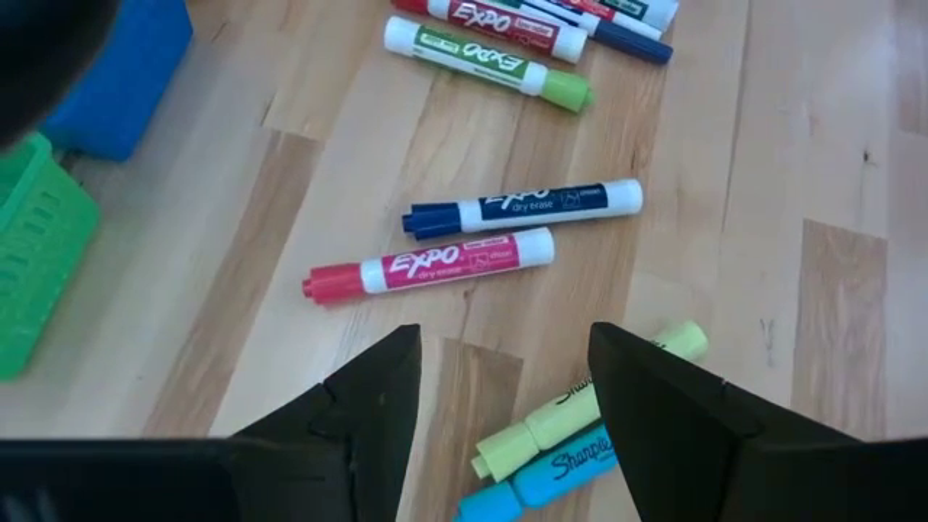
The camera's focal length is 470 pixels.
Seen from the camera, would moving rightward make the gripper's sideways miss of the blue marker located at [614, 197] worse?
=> no
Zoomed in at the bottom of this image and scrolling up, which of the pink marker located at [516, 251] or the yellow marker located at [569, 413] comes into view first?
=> the yellow marker
